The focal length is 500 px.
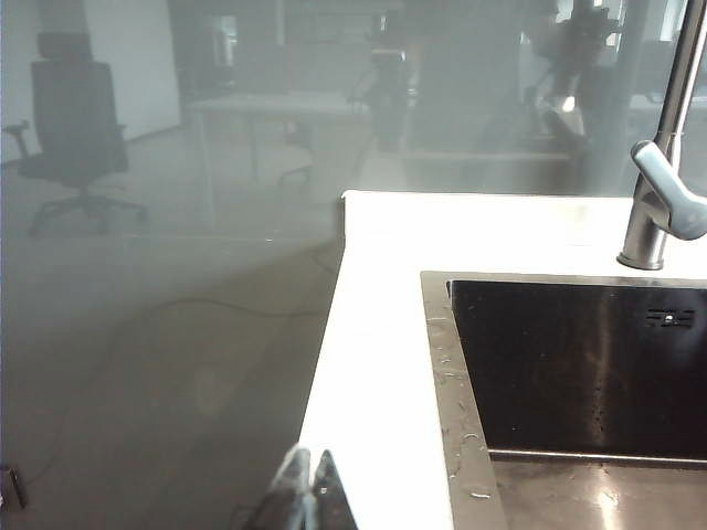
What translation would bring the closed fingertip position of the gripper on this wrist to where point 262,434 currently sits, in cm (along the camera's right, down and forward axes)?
(-14.5, 22.0, 67.7)

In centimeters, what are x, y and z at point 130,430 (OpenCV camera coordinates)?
(-35.7, 25.2, 77.5)

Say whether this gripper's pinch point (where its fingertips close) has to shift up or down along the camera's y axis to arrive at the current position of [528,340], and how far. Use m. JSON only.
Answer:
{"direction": "down", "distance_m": 0.040}

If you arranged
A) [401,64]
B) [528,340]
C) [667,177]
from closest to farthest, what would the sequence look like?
[667,177], [528,340], [401,64]

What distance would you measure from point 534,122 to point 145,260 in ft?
1.731

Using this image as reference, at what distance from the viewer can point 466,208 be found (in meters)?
0.628

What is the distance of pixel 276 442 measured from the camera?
0.776m

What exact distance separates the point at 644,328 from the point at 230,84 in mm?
529

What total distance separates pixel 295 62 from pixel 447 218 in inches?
10.28

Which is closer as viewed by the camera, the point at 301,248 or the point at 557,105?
the point at 557,105

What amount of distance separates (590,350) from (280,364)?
1.357 ft

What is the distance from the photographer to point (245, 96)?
0.598 meters

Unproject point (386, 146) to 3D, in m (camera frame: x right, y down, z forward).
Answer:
(0.028, -0.148, 0.615)

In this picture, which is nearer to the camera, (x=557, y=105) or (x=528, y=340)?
(x=528, y=340)

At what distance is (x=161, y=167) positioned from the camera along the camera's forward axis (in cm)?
63.1

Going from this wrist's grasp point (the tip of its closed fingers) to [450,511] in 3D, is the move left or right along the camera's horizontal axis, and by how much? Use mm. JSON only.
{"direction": "right", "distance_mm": 50}

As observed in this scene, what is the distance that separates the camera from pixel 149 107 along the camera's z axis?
60.5 centimetres

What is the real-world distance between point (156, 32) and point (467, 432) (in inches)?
21.64

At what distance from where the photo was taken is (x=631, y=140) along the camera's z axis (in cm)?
60.3

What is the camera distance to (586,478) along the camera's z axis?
53.3cm

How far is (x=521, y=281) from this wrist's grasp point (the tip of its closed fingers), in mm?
443

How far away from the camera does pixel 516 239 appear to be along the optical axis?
2.086 feet

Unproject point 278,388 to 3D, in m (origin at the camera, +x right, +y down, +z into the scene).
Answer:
(-0.124, 0.180, 0.740)

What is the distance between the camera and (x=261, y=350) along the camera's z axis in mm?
719

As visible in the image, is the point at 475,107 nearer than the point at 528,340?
No

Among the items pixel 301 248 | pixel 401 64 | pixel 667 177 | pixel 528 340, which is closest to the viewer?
pixel 667 177

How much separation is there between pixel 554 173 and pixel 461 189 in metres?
0.113
